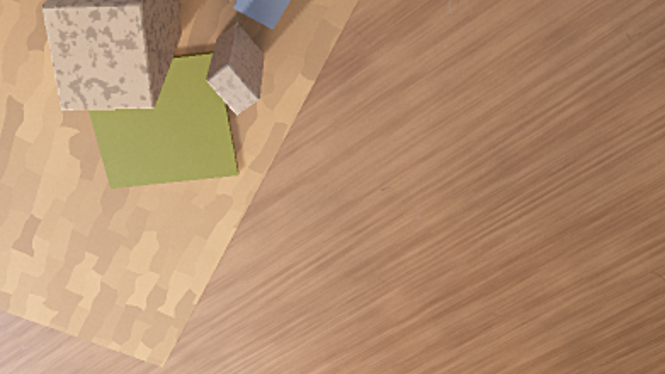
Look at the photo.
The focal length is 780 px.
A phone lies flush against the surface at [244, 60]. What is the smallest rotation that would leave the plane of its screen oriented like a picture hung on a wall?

0 deg

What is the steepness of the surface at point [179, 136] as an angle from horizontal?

0 deg

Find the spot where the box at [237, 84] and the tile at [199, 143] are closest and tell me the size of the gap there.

0.005m

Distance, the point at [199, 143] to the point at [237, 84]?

0.082m

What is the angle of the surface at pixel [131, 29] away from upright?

90 deg

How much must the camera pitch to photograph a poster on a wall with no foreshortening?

58 deg

